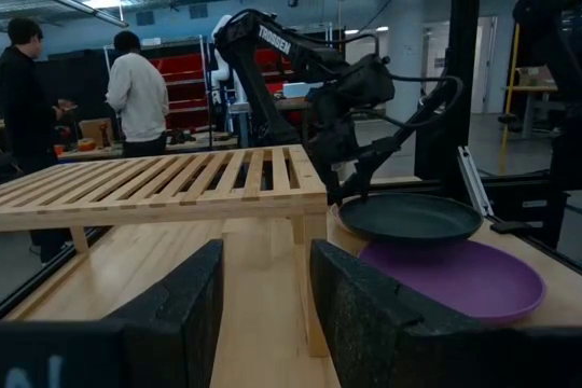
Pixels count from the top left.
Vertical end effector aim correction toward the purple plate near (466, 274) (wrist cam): Down.
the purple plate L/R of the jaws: Right.
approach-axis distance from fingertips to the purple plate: 0.285 meters.
